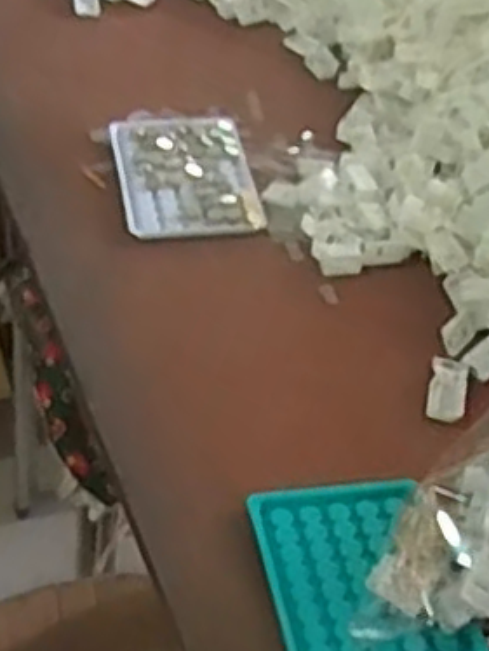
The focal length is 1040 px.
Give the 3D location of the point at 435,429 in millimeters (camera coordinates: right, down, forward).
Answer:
(110, 60, 610)

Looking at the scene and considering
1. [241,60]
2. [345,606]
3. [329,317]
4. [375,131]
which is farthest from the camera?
[241,60]

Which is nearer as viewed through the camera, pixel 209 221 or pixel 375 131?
pixel 209 221

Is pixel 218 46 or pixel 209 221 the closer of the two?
pixel 209 221

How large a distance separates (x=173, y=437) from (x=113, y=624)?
1.540ft

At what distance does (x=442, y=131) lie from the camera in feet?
2.529

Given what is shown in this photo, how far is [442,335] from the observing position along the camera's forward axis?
65.7cm

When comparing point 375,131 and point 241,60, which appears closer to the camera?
point 375,131

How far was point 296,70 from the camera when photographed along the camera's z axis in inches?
34.89

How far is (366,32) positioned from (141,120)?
0.711ft

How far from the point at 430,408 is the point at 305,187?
20.0cm

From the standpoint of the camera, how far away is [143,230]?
0.708m

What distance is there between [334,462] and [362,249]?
0.582 ft

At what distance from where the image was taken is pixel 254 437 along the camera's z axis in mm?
593

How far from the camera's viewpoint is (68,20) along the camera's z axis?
91.2cm

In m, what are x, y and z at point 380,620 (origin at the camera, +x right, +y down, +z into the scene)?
(0.065, 0.143, 0.503)

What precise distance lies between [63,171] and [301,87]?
229 millimetres

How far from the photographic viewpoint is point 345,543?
21.29 inches

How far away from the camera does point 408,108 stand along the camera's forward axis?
2.679 feet

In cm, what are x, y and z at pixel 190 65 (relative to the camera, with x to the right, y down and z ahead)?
(-4.6, -21.5, 88.3)

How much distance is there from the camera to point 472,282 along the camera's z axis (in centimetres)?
67.6

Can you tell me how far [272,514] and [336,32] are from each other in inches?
19.75

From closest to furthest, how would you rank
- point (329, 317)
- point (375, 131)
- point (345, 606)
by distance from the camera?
point (345, 606) → point (329, 317) → point (375, 131)
